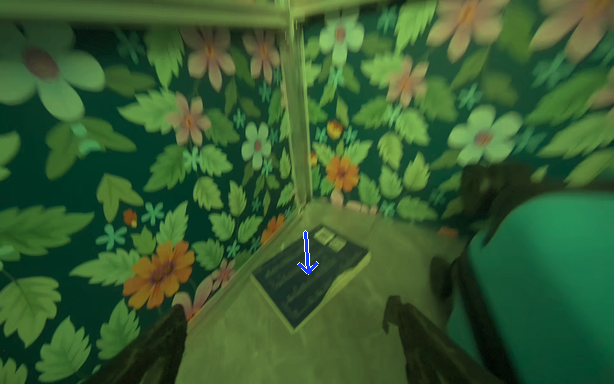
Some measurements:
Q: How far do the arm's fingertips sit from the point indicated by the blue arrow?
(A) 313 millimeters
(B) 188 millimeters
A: (A)
